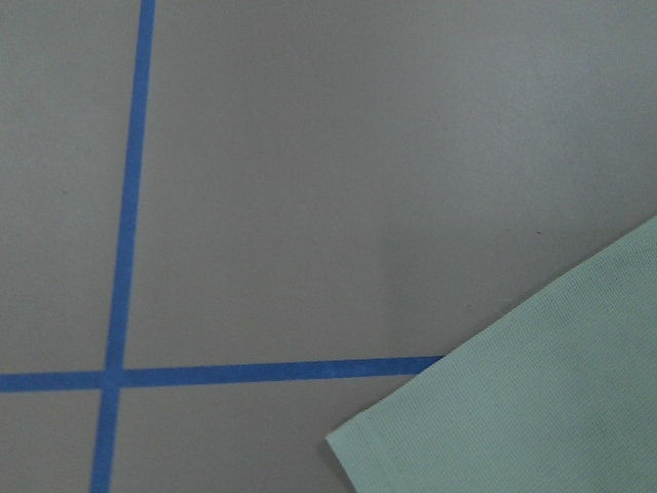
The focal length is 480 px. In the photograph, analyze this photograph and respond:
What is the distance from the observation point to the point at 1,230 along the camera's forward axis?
0.281m

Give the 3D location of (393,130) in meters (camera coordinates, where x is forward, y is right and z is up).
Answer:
(0.321, 0.043, 0.080)

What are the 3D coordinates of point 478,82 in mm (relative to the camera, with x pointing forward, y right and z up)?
(338, 106, 118)

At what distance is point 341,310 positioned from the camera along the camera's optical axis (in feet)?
0.925

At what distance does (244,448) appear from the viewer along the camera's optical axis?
256mm

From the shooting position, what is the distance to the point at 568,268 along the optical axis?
30.1 centimetres

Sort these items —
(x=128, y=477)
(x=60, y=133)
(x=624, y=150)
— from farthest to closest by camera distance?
(x=624, y=150), (x=60, y=133), (x=128, y=477)

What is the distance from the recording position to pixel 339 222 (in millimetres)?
299

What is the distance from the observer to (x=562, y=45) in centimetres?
35.4

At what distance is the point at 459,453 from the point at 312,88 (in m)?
0.245

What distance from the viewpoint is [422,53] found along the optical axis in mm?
342

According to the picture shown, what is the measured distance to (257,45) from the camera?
0.333m

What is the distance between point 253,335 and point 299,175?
4.14 inches

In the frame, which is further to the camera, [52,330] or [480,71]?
[480,71]

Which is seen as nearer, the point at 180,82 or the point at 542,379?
the point at 542,379

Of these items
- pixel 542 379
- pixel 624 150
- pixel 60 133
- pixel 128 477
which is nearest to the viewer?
pixel 128 477

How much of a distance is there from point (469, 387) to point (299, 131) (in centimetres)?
19.1

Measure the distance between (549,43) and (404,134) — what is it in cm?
13.9

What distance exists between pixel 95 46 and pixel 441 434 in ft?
1.089

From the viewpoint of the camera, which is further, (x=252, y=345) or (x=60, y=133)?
(x=60, y=133)

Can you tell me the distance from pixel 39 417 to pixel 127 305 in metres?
0.072

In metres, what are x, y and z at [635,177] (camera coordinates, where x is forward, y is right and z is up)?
(0.324, 0.209, 0.049)

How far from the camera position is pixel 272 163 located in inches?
12.10
